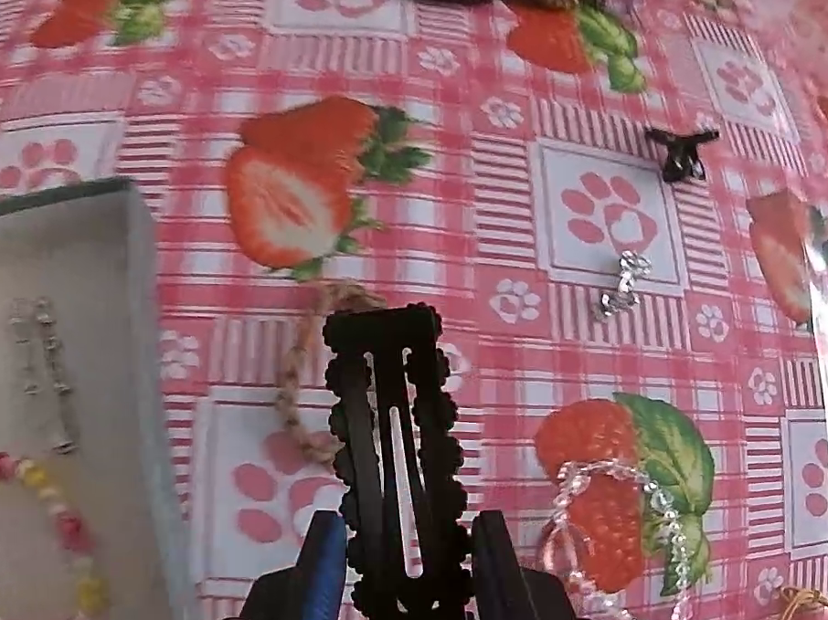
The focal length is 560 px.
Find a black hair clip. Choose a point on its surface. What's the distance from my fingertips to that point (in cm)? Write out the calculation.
Where the fingertips would meet: pixel (408, 529), depth ≈ 13.1 cm
Black hair clip: pixel (415, 614), depth ≈ 11.8 cm
Ahead = object depth - fingertip depth = 11.8 - 13.1 = -1.3 cm
Right of the fingertips ≈ 0.2 cm
Down from the fingertips ≈ 1.6 cm
Total distance = √(ahead² + right² + down²) = √((-1.3)² + 0.2² + 1.6²) = 2.1 cm
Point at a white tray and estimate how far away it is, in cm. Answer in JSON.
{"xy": [121, 486], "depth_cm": 17.3}
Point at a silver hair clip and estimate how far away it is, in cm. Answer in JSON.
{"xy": [633, 267], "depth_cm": 22.9}
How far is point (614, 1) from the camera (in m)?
0.28
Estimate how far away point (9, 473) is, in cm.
16.3
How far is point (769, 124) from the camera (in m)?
0.28
